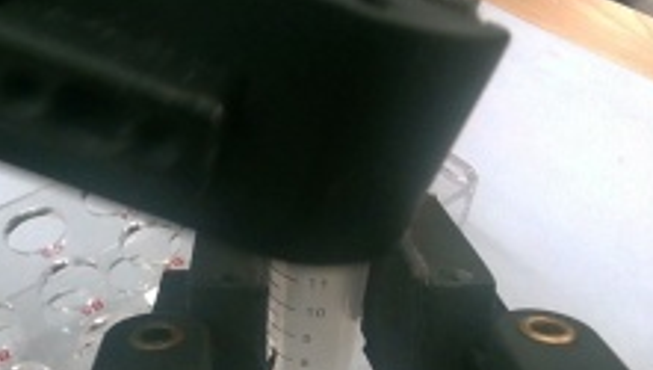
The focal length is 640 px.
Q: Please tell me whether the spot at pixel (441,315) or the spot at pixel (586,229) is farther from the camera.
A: The spot at pixel (586,229)
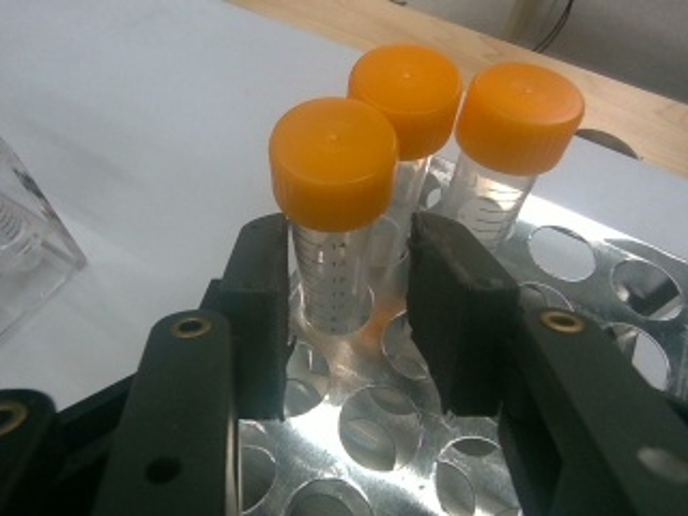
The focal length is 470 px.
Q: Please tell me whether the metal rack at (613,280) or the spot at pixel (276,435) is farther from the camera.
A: The metal rack at (613,280)
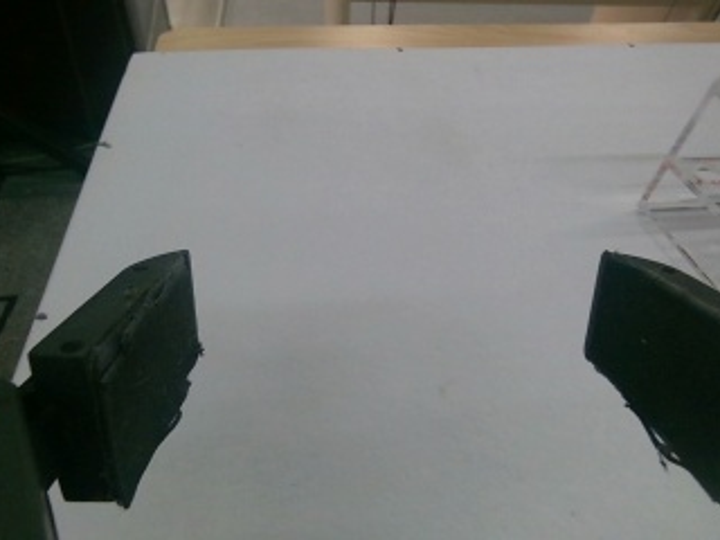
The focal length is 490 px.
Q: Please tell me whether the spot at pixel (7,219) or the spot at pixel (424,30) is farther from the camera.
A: The spot at pixel (7,219)
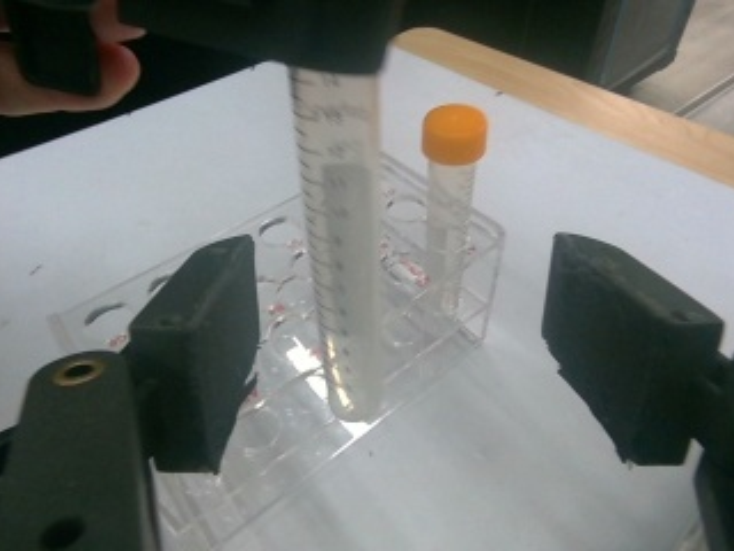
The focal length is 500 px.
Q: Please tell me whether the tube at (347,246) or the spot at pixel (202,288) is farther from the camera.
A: The tube at (347,246)
